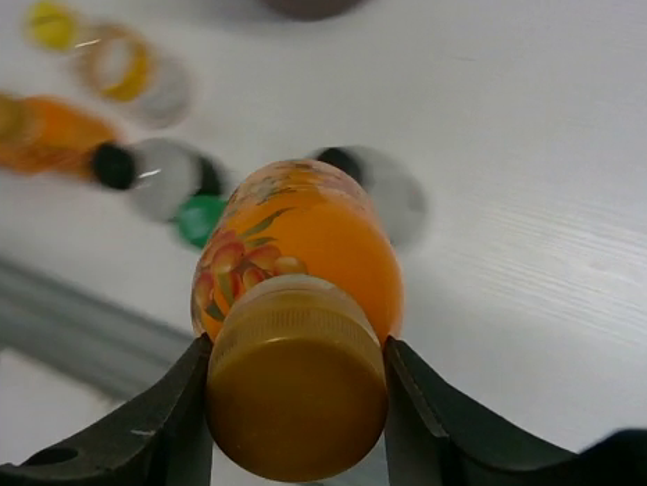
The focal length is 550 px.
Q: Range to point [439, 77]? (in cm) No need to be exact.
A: Somewhere near 42 cm.
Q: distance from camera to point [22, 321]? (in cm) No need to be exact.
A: It's about 53 cm away.
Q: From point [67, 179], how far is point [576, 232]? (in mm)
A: Approximately 448 mm.
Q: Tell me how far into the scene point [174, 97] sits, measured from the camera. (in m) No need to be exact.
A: About 0.46 m.
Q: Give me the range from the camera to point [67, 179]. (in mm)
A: The camera is 521 mm from point [67, 179].
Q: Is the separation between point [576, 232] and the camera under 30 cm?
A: No.
